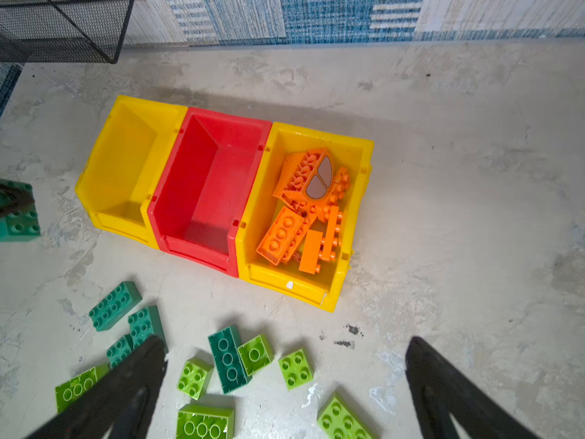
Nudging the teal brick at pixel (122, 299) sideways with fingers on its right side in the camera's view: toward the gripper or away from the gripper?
away from the gripper
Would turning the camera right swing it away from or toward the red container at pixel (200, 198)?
away from
